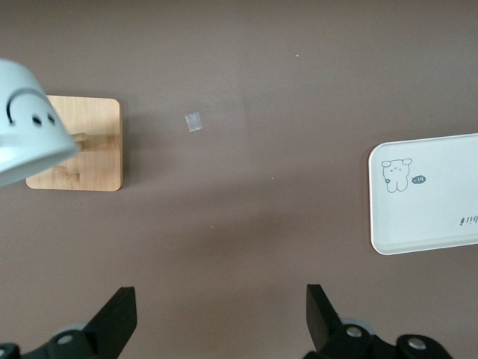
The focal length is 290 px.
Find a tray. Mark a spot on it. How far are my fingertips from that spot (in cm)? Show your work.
Where the fingertips would meet: at (223, 292), depth ~ 16.4 cm
Tray: at (422, 179), depth ~ 55.4 cm
Forward = object depth - fingertip depth = 55.4 - 16.4 = 39.0 cm
Right of the fingertips ~ 35.9 cm
Down from the fingertips ~ -6.8 cm
Distance = sqrt(forward**2 + right**2 + down**2) = sqrt(39.0**2 + 35.9**2 + (-6.8)**2) = 53.4 cm
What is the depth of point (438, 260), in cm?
58.1
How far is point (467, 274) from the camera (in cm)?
59.0
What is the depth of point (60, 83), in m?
0.489
